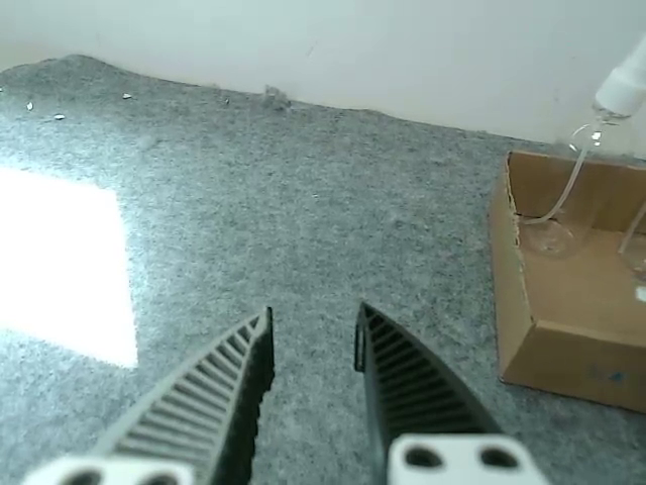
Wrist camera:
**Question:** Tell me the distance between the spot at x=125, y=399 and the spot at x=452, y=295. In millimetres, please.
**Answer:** 225

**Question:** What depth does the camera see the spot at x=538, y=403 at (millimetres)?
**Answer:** 267

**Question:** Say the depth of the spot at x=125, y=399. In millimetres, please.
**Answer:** 262

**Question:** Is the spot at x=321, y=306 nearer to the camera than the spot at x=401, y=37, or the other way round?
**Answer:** spot at x=321, y=306

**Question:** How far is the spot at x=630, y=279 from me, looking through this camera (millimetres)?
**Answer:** 346

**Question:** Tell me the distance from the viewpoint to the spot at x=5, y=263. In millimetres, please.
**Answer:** 335

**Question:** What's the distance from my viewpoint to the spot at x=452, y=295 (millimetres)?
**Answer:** 332

